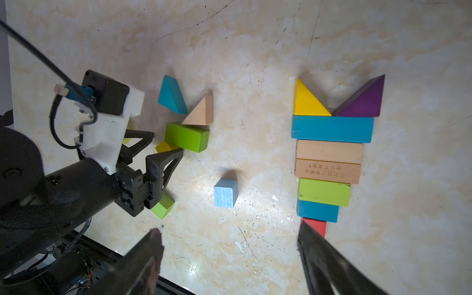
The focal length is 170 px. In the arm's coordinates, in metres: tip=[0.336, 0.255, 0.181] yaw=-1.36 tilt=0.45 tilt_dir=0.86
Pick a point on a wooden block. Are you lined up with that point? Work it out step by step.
Wooden block: pixel (329, 153)
Spot straight below the gripper: (262, 166)
Gap right in the picture ~ 0.086 m
Gap up in the picture ~ 0.026 m
Picture right, in the arm's axes = (cos(yaw), sin(yaw)) = (cos(-1.36), sin(-1.36)) = (0.209, -0.978)
Picture up, in the arm's axes = (-sin(yaw), cos(yaw)) = (0.978, 0.209)
Move = gap right * picture right + gap up * picture up = 0.086 * (0.209, -0.978) + 0.026 * (0.978, 0.209) = (0.043, -0.079) m
Target = tip + move = (0.336, 0.255) + (0.043, -0.079) = (0.379, 0.176) m
Length of the move = sqrt(0.043**2 + (-0.079)**2) = 0.090 m
Lined up (within 0.02 m)? 0.090 >= 0.02, so no
